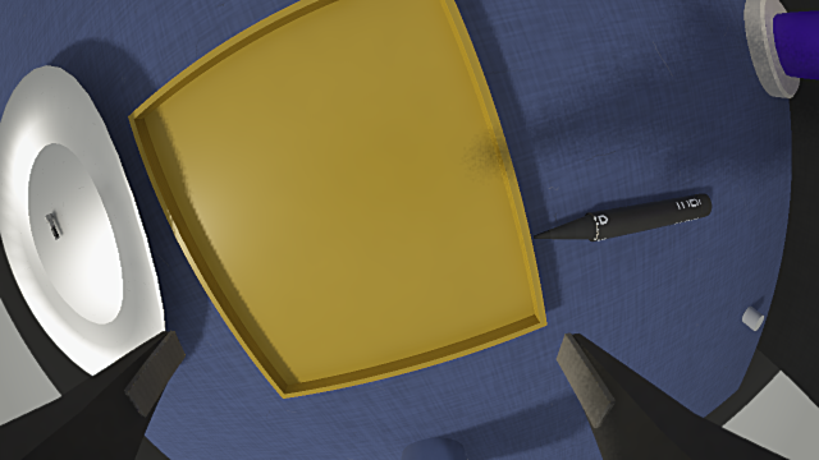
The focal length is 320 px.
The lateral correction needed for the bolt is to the left.
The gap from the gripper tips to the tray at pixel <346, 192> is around 3 inches.
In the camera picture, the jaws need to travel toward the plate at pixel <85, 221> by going up.
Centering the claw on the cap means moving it 15 inches to the right and 4 inches down.
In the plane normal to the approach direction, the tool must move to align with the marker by 5 inches to the right and 0 inches up.
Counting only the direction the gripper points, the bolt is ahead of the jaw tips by 3 inches.
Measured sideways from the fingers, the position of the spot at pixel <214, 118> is 3 inches to the left.
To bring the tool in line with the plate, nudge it left.
